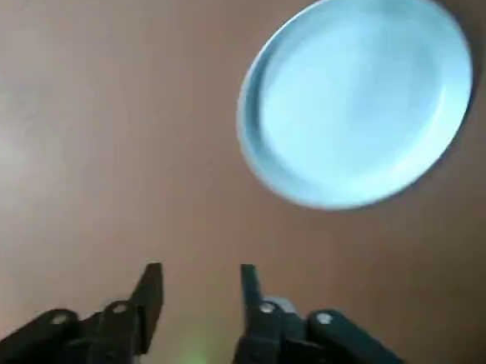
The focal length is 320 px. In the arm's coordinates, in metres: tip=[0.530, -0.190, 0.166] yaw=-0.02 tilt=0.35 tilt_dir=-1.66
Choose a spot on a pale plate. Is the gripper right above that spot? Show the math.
Pale plate: pixel (355, 97)
Going straight down, the gripper lands at: (215, 144)
Error right in the picture ~ 0.122 m
Error up in the picture ~ 0.044 m
Picture right, in the arm's axes = (cos(yaw), sin(yaw)) = (cos(-0.02), sin(-0.02)) = (1.000, -0.020)
Picture up, in the arm's axes = (-sin(yaw), cos(yaw)) = (0.020, 1.000)
Move = error right * picture right + error up * picture up = 0.122 * (1.000, -0.020) + 0.044 * (0.020, 1.000) = (0.123, 0.042) m
New position = tip + move = (0.530, -0.190) + (0.123, 0.042) = (0.653, -0.148) m
Length of the move = sqrt(0.123**2 + 0.042**2) = 0.130 m
Lined up (within 0.02 m)? 0.130 >= 0.02, so no
